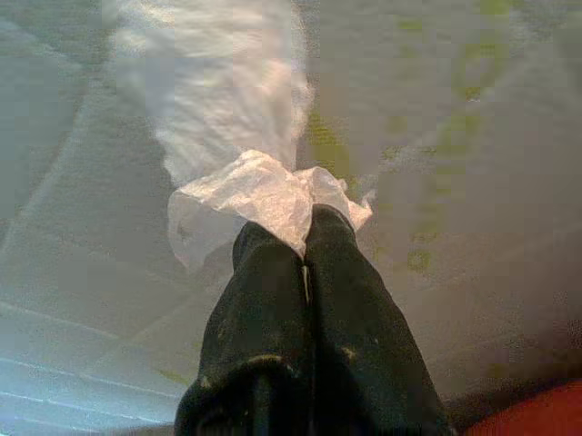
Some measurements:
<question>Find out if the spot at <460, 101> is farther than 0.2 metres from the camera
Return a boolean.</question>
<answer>False</answer>
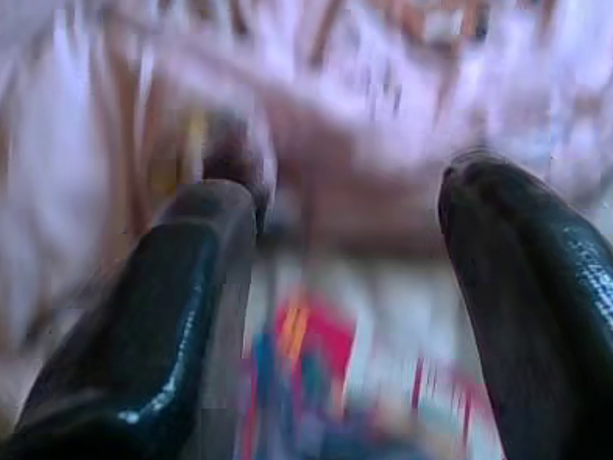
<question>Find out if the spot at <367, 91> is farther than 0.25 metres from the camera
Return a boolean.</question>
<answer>True</answer>
